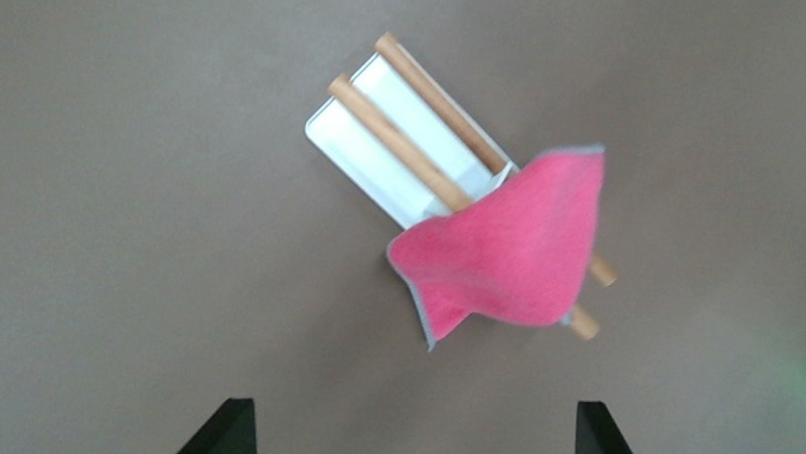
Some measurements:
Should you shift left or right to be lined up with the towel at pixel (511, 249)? That's right.
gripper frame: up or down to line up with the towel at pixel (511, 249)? Shift up.
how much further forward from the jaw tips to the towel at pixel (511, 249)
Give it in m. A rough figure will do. 0.17 meters along the approach axis.
